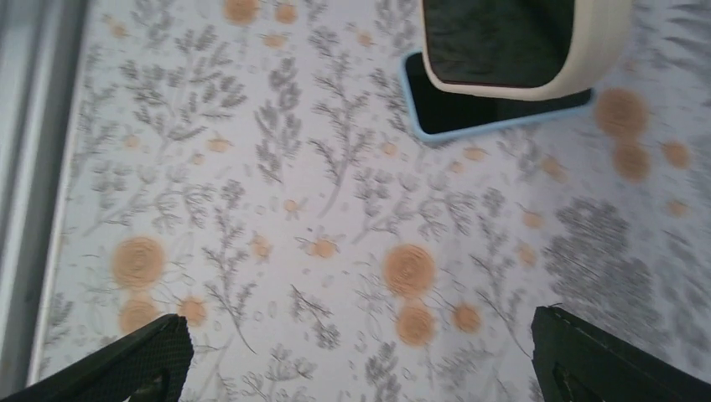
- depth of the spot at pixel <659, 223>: 11.2 in
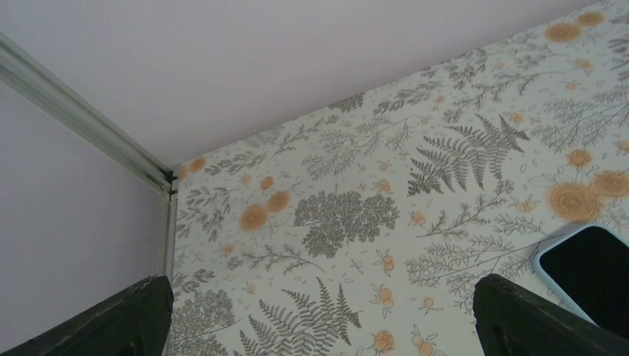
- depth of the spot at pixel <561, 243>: 11.6 in
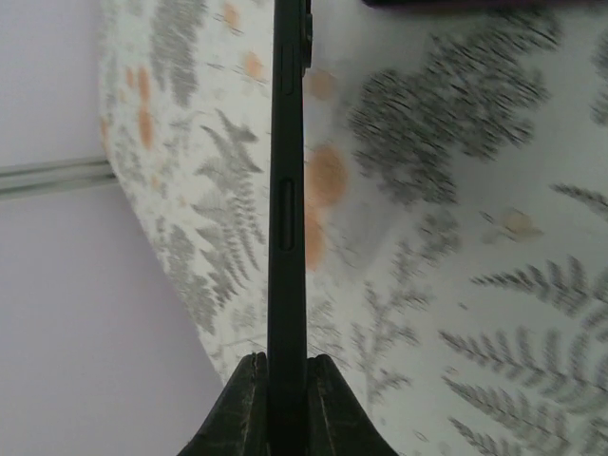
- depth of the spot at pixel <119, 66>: 16.1 in
